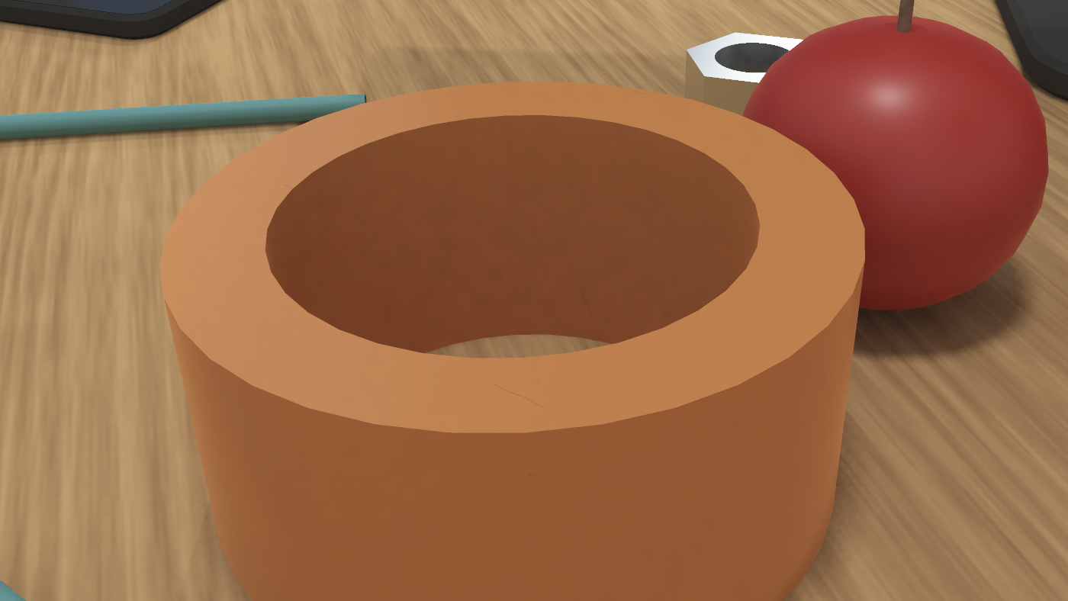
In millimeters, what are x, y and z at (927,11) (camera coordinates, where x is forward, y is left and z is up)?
(400, -125, 92)

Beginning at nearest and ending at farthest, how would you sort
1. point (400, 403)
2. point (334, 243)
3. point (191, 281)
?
point (400, 403) → point (191, 281) → point (334, 243)

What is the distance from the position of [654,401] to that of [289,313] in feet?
0.176

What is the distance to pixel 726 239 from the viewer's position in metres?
0.212

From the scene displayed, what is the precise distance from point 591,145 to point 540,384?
0.080m

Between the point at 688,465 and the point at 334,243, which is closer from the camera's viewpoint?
the point at 688,465

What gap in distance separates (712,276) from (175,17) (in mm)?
253

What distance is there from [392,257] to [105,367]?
0.064 m

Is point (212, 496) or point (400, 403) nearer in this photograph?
point (400, 403)

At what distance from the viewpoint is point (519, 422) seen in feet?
0.497

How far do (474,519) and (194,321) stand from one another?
49 mm

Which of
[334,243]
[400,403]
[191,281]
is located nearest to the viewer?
[400,403]

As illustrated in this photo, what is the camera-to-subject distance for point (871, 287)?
0.235 meters

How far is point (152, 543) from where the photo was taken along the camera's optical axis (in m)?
0.205

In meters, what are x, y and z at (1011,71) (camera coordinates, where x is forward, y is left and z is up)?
(0.233, -0.089, 0.043)

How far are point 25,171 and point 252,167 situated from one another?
139 mm

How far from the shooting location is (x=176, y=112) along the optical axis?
33.8cm

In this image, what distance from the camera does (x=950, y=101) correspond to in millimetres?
222

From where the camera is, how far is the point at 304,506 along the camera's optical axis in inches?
6.56

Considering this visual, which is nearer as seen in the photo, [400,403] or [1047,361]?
[400,403]

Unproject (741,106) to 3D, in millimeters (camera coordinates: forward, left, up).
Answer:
(318, -53, 49)

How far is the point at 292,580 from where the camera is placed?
0.583ft

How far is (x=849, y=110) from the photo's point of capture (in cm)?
22.5
